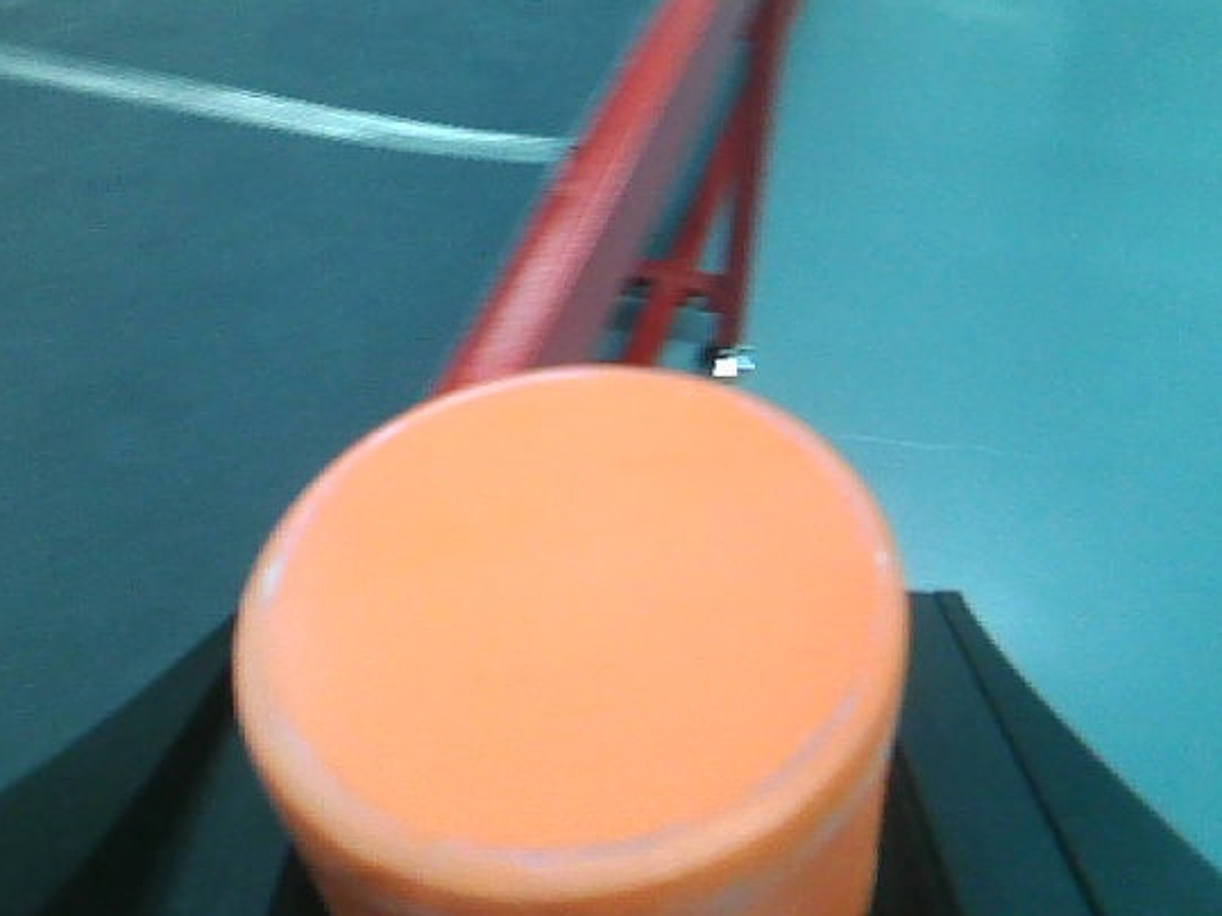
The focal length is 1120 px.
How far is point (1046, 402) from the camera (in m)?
1.585
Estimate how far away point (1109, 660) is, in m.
1.311
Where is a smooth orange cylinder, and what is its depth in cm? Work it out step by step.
Pixel: (567, 624)
Edge pixels: (236, 652), (905, 652)
Size in the image = 905 - 236 = 669 px
Physical size ≈ 4.9 cm
Distance = focal length · physical size / size in the image = 1120 · 4.9 / 669 = 8.2 cm
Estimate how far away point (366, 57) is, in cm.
71.2
